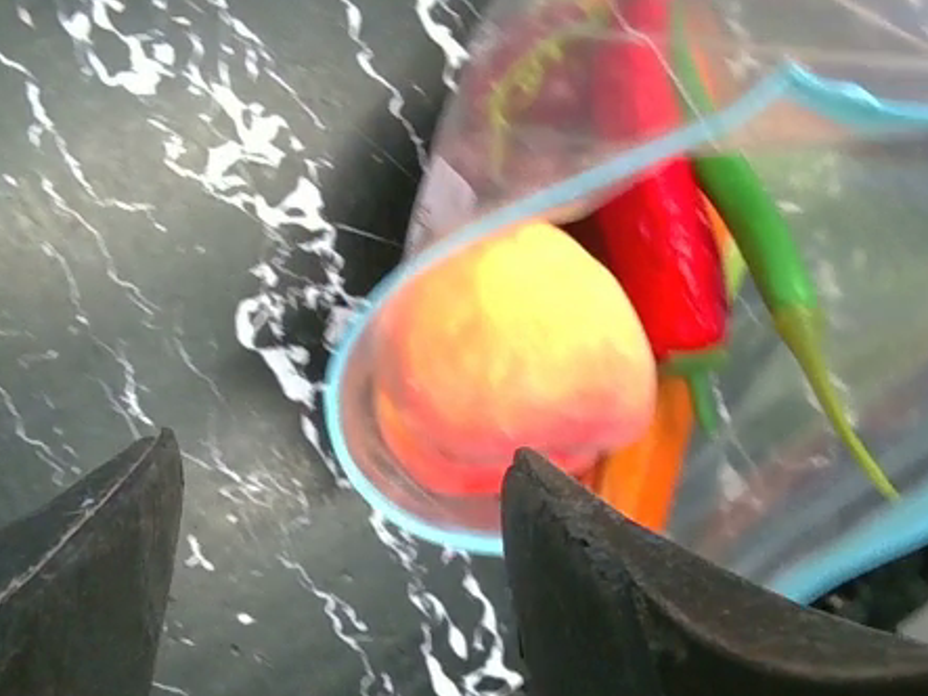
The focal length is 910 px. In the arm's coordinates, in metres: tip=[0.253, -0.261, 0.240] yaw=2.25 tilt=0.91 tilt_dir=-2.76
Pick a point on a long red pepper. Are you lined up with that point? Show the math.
Long red pepper: at (656, 235)
Spot straight below the gripper: (152, 388)
Offset right in the picture ≈ 0.107 m
Offset up in the picture ≈ 0.046 m
Picture right, in the arm's axes = (cos(yaw), sin(yaw)) = (cos(2.25), sin(2.25)) = (-0.628, 0.778)
Picture up, in the arm's axes = (-sin(yaw), cos(yaw)) = (-0.778, -0.628)
Move = offset right × picture right + offset up × picture up = 0.107 × (-0.628, 0.778) + 0.046 × (-0.778, -0.628) = (-0.103, 0.054) m
Goal = tip + move = (0.253, -0.261) + (-0.103, 0.054) = (0.150, -0.207) m
Distance to move = √((-0.103)² + 0.054²) = 0.116 m
Lined up (within 0.02 m)? 0.116 ≥ 0.02, so no
